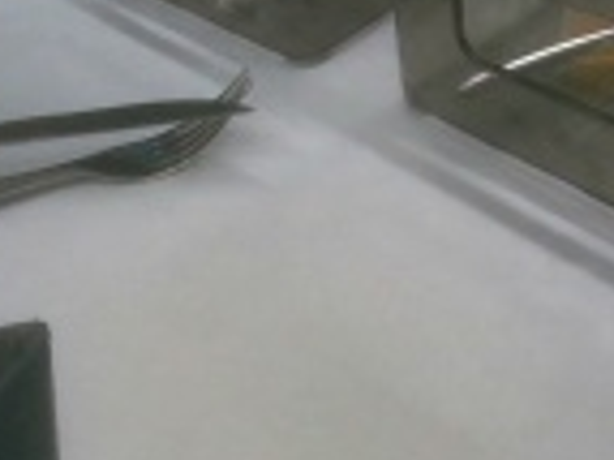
> Estimate how far from the lens pixel 45,221 is.
[a] 481 millimeters
[b] 314 millimeters
[b] 314 millimeters
> How far off is pixel 435,436 from whoever took this picture?
[a] 225 millimeters
[b] 137 millimeters
[c] 83 millimeters
[d] 372 millimeters
[a] 225 millimeters
> Checking: how far is pixel 367,410 from my camera right now?
[a] 116 millimeters
[b] 235 millimeters
[b] 235 millimeters
> Does pixel 487,83 or pixel 483,389 sit farther from the camera?
[a] pixel 487,83
[b] pixel 483,389
[a] pixel 487,83
> Compute the depth of pixel 122,337 in camera coordinates.
[a] 267 millimeters
[b] 481 millimeters
[a] 267 millimeters
> What is the direct line distance between pixel 483,389 and pixel 122,337?
[a] 39 millimeters
[b] 103 millimeters
[c] 24 millimeters
[d] 63 millimeters
[b] 103 millimeters
> Depth estimate for pixel 2,225, please.
[a] 144 millimeters
[b] 695 millimeters
[c] 316 millimeters
[c] 316 millimeters
> Pixel 2,225 from pixel 435,436, distance?
[a] 330 millimeters
[b] 170 millimeters
[b] 170 millimeters
